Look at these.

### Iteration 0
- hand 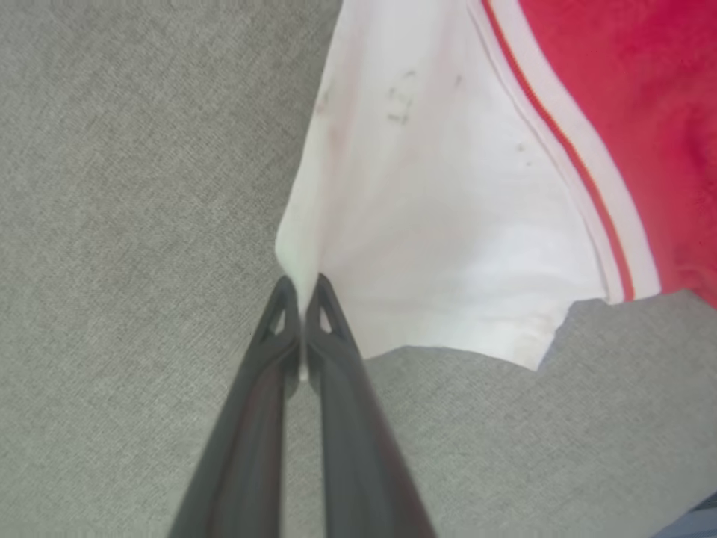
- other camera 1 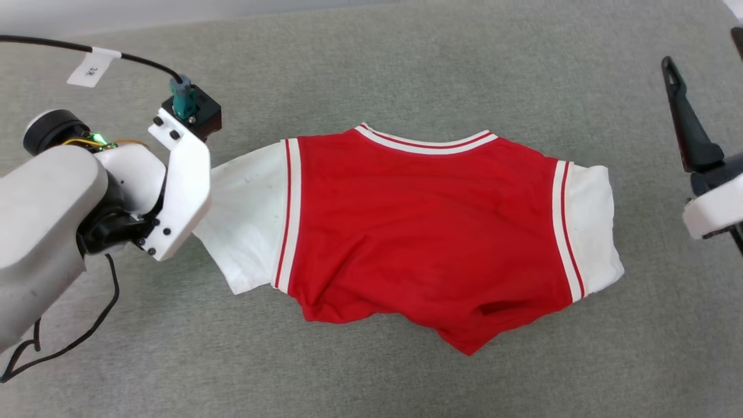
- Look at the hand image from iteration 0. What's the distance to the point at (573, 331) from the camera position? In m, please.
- 0.161 metres
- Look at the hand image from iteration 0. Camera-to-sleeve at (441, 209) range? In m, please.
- 0.144 metres

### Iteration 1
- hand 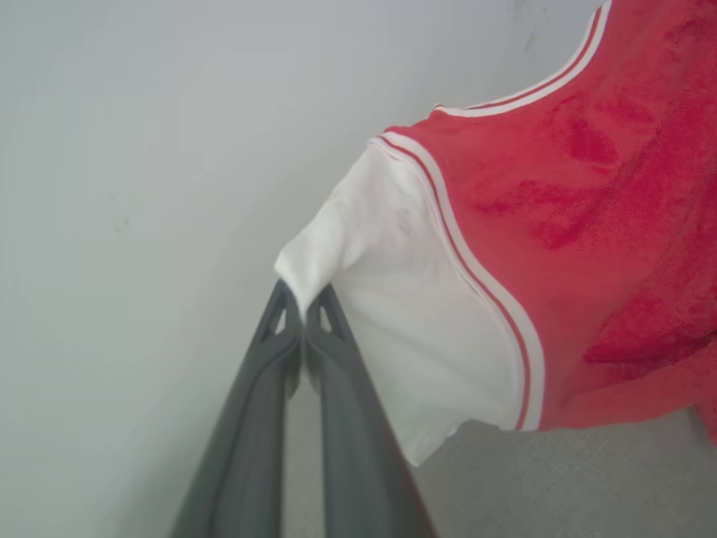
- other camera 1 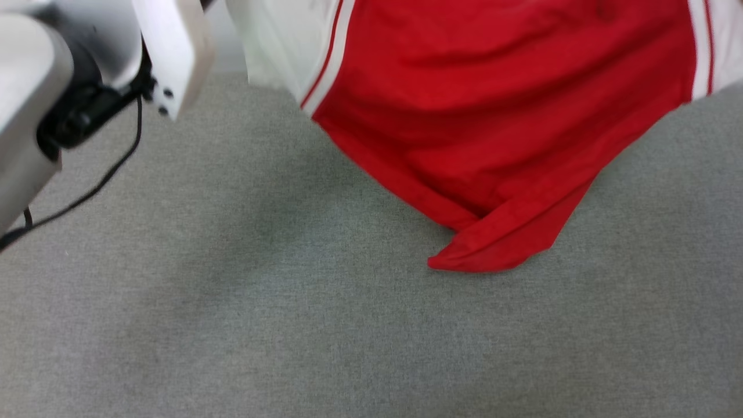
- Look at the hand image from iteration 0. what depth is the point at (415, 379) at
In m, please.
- 0.164 metres
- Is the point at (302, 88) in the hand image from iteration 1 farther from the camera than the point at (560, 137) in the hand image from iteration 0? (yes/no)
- Yes
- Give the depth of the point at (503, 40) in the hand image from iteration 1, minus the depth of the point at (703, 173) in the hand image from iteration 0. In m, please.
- 0.435 metres
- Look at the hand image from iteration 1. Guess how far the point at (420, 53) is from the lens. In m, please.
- 0.505 metres
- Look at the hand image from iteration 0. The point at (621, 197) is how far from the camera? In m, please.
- 0.144 metres
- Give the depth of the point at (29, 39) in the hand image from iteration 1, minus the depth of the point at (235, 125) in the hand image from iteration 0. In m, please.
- 0.138 metres
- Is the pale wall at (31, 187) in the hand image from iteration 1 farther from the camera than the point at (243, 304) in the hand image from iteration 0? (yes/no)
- Yes
